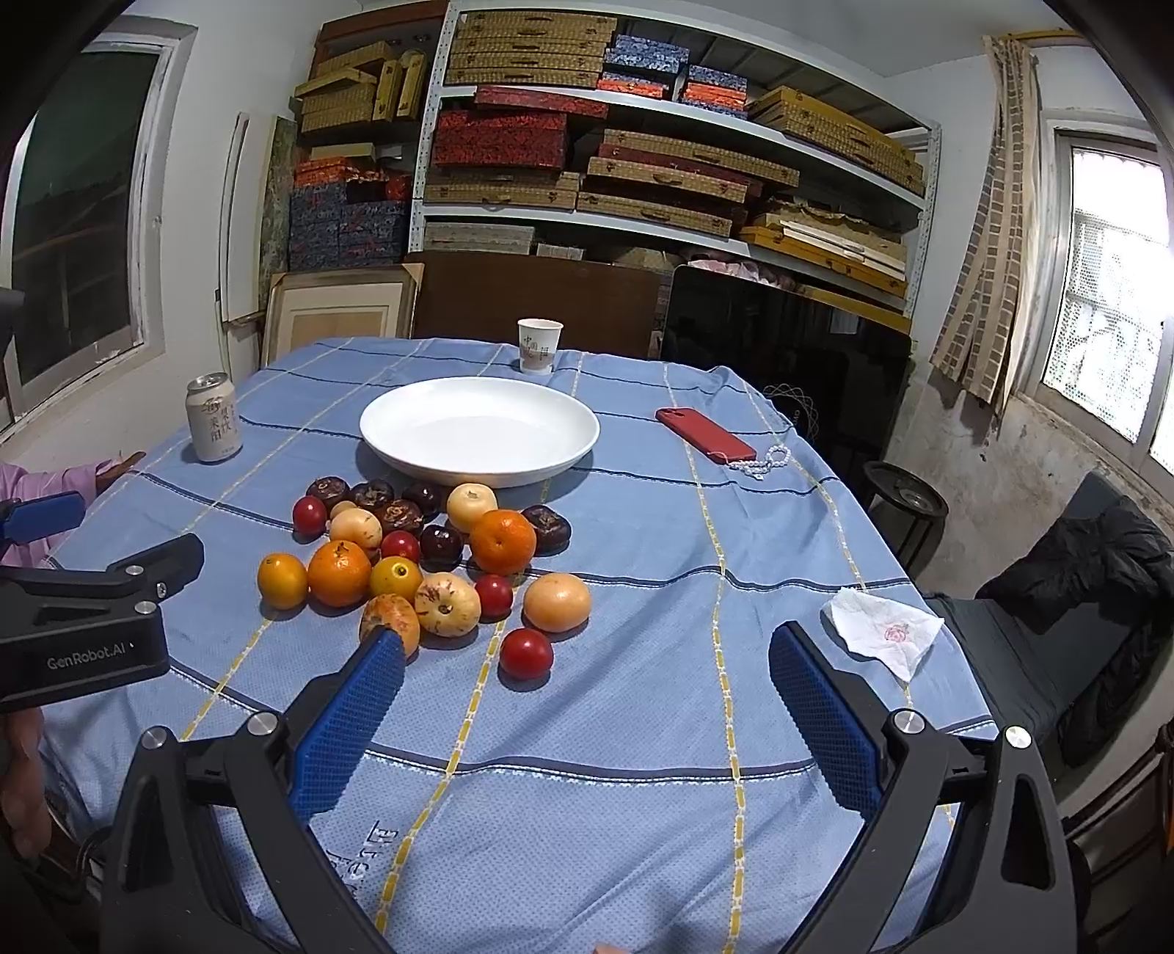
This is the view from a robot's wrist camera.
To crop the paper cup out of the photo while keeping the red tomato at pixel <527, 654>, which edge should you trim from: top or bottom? top
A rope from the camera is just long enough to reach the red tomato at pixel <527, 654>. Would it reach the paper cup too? no
